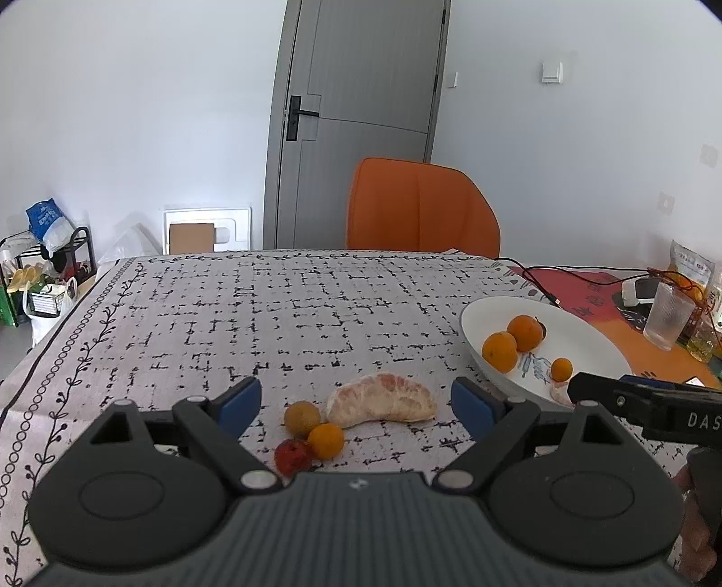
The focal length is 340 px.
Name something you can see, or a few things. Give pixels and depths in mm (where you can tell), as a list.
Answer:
- red fruit [293,456]: 185 mm
- ribbed glass [668,316]
- yellowish fruit [301,418]: 211 mm
- rack [45,271]
- orange chair [422,206]: 875 mm

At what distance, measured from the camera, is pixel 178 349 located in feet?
0.901

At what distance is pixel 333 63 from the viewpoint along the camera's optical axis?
1.362 meters

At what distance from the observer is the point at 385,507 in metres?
0.051

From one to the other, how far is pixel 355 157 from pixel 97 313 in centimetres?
156.5

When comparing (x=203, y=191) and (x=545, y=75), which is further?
(x=203, y=191)

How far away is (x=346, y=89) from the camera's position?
144.9 cm

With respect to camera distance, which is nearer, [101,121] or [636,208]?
[636,208]

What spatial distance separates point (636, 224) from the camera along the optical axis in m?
0.679

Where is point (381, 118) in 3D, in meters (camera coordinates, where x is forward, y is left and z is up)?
(1.573, -0.123, 0.961)

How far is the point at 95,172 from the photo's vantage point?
1.240 metres

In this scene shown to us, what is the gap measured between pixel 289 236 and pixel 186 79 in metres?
1.013

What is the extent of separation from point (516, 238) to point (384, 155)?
34.18 inches

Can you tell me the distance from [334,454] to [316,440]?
0.052ft

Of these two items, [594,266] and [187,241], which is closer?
[594,266]

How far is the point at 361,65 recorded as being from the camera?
4.609 ft

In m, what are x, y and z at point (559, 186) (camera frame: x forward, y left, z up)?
(0.946, -0.685, 0.391)

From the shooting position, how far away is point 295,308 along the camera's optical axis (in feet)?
1.212
